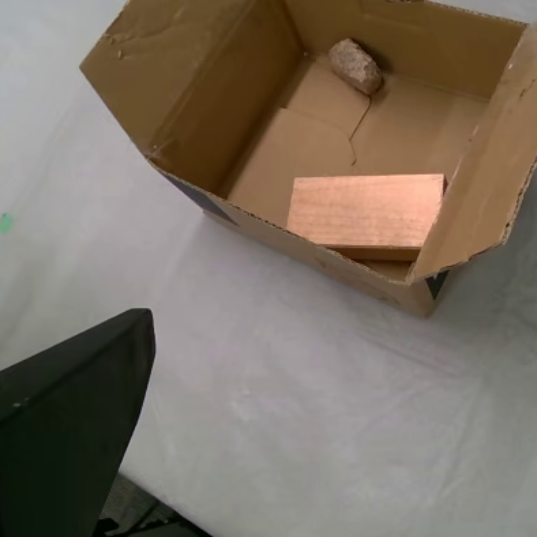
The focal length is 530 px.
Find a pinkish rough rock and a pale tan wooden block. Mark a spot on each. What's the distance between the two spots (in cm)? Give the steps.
Pinkish rough rock: pixel (352, 63), depth ≈ 48.0 cm
Pale tan wooden block: pixel (367, 217), depth ≈ 41.6 cm
Offset in the image plane ≈ 14.4 cm
Depth offset = 48.0 − 41.6 = 6.4 cm
Straight-line distance = √(offset in the image plane² + depth offset²) = √(14.4² + 6.4²) = 15.8 cm
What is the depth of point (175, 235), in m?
0.519
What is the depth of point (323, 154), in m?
0.494
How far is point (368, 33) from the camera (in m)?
0.466
